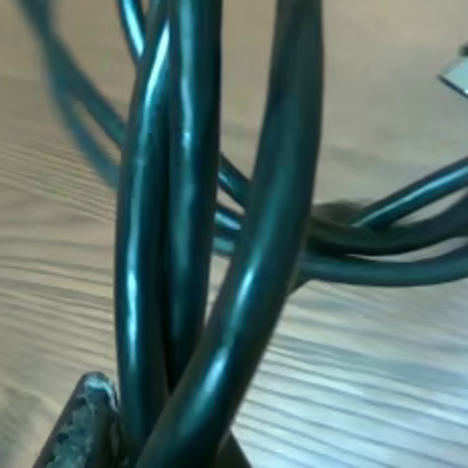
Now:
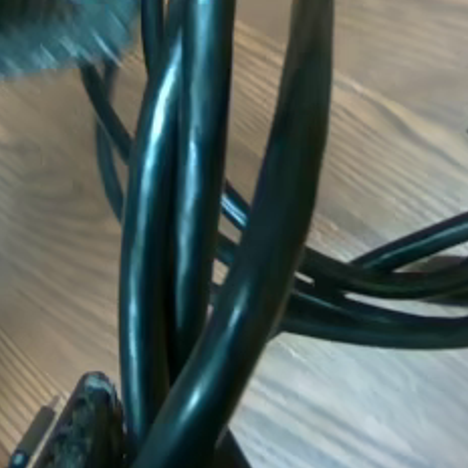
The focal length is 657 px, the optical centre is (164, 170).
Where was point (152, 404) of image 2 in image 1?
on the gripper
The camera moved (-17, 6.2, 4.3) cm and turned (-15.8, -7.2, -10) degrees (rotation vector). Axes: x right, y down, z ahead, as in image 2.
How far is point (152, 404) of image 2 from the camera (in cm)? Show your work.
In image 1: it moves with the camera, so can't triangulate
Depth ≈ 7.8 cm
